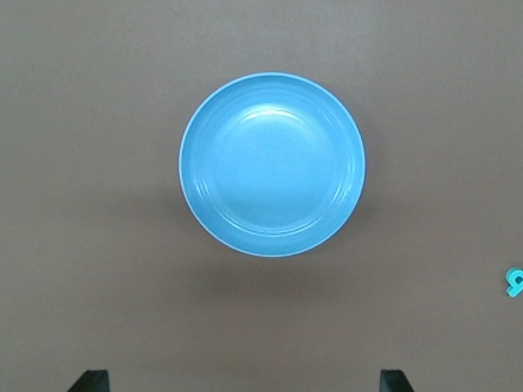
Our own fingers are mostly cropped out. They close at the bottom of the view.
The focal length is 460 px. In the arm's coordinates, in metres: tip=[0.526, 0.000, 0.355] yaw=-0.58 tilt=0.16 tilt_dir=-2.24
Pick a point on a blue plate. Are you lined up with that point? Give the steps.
Blue plate: pixel (272, 159)
Spot straight below the gripper: (269, 183)
Error right in the image ≈ 0.004 m
Error up in the image ≈ 0.027 m
Image right, in the arm's axes = (cos(yaw), sin(yaw)) = (cos(-0.58), sin(-0.58)) = (0.836, -0.548)
Image up, in the arm's axes = (-sin(yaw), cos(yaw)) = (0.548, 0.836)
Move = error right · image right + error up · image up = 0.004 · (0.836, -0.548) + 0.027 · (0.548, 0.836) = (0.018, 0.020) m
Goal = tip + move = (0.526, 0.000) + (0.018, 0.020) = (0.544, 0.020) m
Distance to move = √(0.018² + 0.020²) = 0.027 m
Lined up (within 0.02 m)? 0.027 ≥ 0.02, so no
